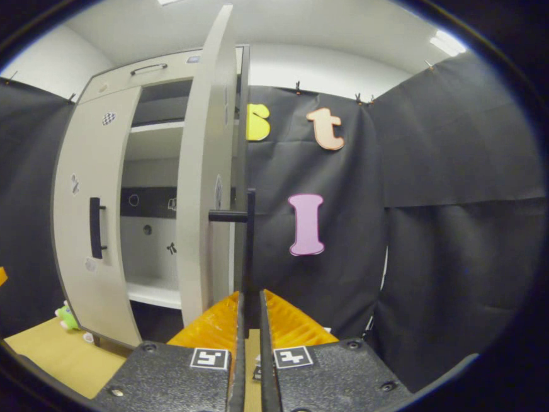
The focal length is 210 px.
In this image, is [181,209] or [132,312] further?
[132,312]

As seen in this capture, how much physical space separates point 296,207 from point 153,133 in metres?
0.670

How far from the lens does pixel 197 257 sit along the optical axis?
0.390 feet

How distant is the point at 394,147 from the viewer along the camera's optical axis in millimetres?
859

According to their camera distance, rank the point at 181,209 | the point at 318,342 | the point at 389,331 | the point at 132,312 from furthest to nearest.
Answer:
the point at 389,331, the point at 132,312, the point at 181,209, the point at 318,342

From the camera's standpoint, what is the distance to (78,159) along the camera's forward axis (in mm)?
310

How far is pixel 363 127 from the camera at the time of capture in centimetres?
99.7

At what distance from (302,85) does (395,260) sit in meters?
1.187

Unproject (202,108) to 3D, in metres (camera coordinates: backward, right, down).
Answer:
(-0.120, -0.048, -0.079)

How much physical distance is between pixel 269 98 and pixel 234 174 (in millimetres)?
836

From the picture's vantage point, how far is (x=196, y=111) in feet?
0.393

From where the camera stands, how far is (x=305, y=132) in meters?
0.948

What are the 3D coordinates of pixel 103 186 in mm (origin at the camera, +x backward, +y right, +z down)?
(-324, -370, -55)

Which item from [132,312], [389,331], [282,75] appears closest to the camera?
[132,312]

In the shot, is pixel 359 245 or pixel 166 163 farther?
pixel 359 245

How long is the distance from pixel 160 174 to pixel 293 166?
574mm

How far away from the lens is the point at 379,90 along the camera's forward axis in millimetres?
1030

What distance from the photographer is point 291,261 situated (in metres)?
0.891

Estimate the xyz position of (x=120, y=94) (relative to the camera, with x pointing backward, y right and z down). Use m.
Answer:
(-0.338, -0.387, -0.350)

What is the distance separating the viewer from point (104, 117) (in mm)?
328

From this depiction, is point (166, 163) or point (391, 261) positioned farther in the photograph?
point (391, 261)

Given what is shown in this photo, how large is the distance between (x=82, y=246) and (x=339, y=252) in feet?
3.249

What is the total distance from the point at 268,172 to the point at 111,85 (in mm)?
754
